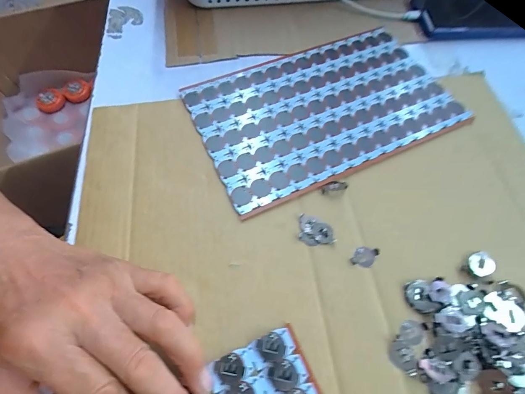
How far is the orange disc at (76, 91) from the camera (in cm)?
85.0
